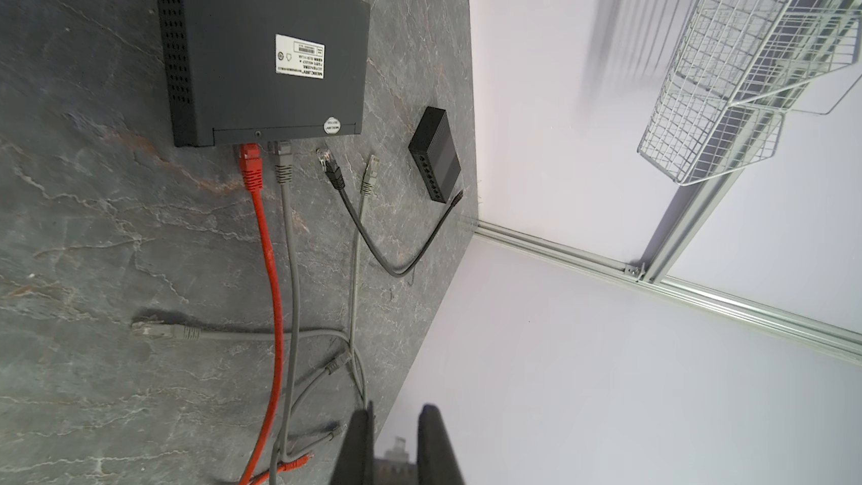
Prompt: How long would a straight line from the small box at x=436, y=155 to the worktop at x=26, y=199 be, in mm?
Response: 405

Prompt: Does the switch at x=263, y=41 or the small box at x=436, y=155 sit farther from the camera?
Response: small box

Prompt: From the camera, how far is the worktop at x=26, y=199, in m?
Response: 0.161

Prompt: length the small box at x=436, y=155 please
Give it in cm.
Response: 14.1

